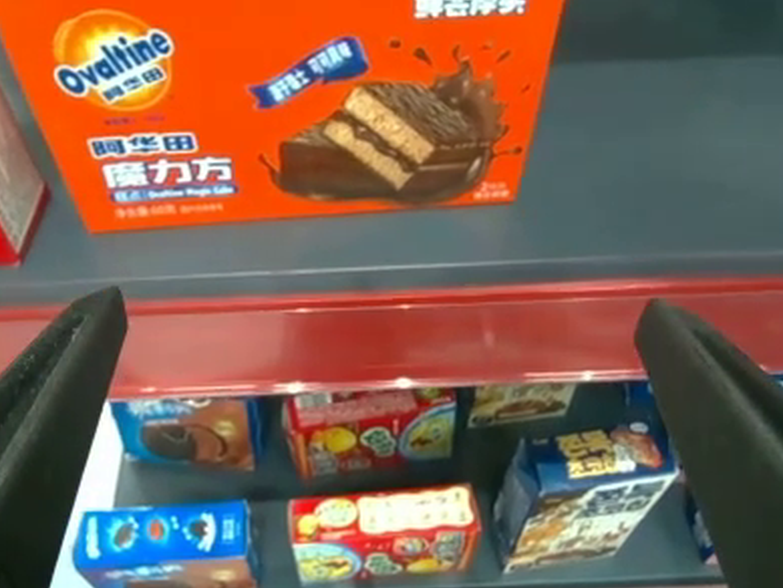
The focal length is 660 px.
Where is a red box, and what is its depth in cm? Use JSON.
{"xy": [405, 530], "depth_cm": 51.0}
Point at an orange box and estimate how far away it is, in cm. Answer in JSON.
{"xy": [240, 101], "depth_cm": 22.2}
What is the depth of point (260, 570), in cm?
57.0
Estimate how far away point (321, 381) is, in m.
0.26
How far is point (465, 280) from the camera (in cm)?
24.6
